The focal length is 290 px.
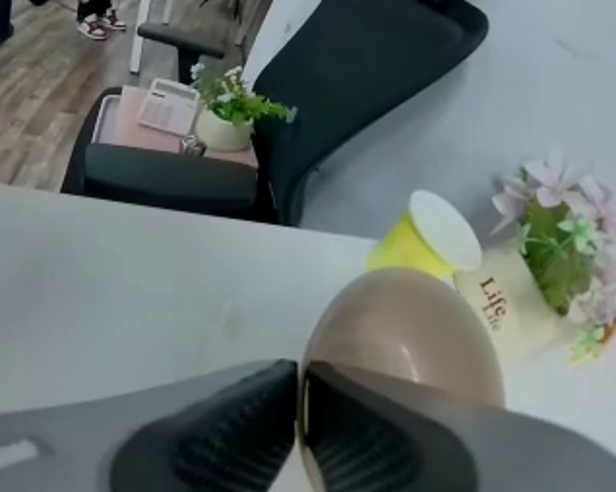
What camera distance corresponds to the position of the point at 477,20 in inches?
12.57

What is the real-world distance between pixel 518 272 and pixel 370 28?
0.512 meters

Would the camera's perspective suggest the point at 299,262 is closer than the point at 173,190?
Yes

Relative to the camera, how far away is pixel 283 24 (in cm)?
71.6

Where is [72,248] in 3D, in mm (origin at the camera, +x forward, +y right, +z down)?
(147, -141, 5)

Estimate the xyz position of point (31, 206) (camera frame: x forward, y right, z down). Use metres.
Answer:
(0.144, -0.177, -0.021)

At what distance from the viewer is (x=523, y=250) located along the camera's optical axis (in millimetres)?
241

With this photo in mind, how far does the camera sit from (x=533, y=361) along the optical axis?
0.294 meters

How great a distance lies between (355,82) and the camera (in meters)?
0.480

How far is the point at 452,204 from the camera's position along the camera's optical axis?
17.20 inches

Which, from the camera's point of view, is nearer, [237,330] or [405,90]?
[237,330]

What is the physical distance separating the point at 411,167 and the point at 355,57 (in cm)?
24.1

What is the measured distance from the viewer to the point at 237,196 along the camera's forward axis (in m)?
0.398

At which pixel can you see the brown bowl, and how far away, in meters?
[403, 332], 0.143 meters

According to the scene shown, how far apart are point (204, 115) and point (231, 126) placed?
68 millimetres

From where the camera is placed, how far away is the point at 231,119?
0.561 m

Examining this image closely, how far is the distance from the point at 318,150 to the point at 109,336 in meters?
0.462

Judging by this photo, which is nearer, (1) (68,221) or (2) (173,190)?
(1) (68,221)
